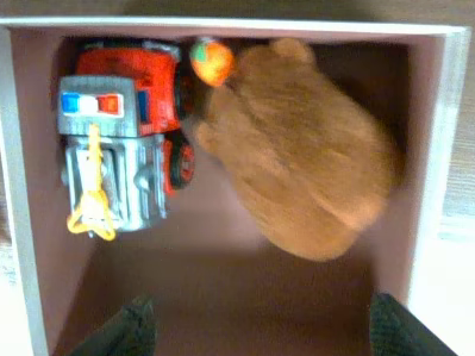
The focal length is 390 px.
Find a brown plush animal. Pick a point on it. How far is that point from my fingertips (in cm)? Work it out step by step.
Where the fingertips would meet: at (251, 316), depth: about 9.5 cm
Brown plush animal: at (305, 150), depth: about 17.1 cm
Ahead = object depth - fingertip depth = 17.1 - 9.5 = 7.6 cm
Right of the fingertips: about 2.4 cm
Down from the fingertips: about -4.6 cm
Total distance = sqrt(ahead^2 + right^2 + down^2) = sqrt(7.6^2 + 2.4^2 + (-4.6)^2) = 9.2 cm
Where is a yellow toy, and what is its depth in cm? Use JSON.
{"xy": [91, 218], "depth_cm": 19.6}
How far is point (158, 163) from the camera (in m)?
0.211
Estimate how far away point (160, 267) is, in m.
0.283
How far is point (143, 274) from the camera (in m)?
0.286
